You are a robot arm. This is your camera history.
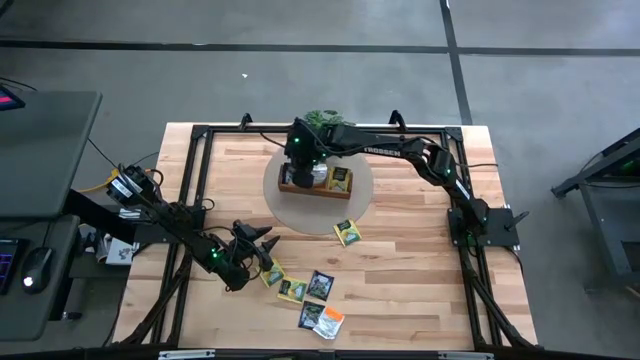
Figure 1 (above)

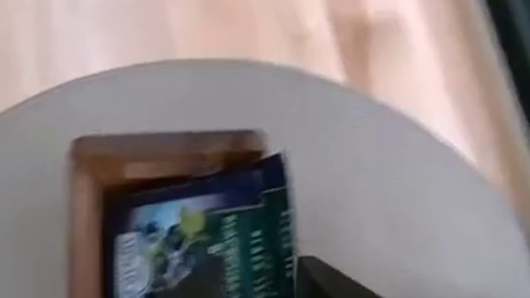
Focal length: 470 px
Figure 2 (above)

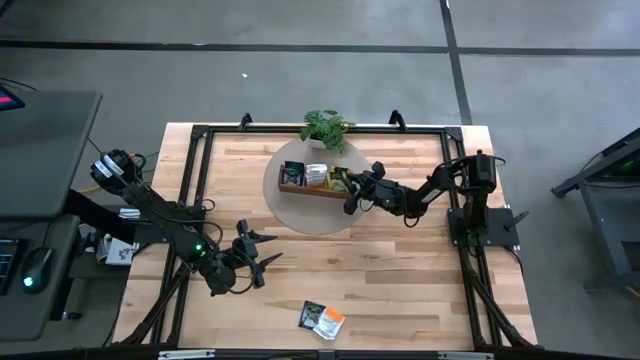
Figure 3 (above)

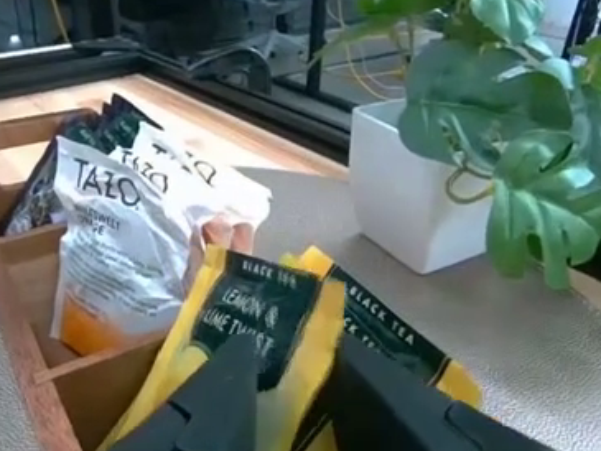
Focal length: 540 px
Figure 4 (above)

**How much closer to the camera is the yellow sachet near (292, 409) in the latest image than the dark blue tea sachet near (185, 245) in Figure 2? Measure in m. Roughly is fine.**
0.07 m

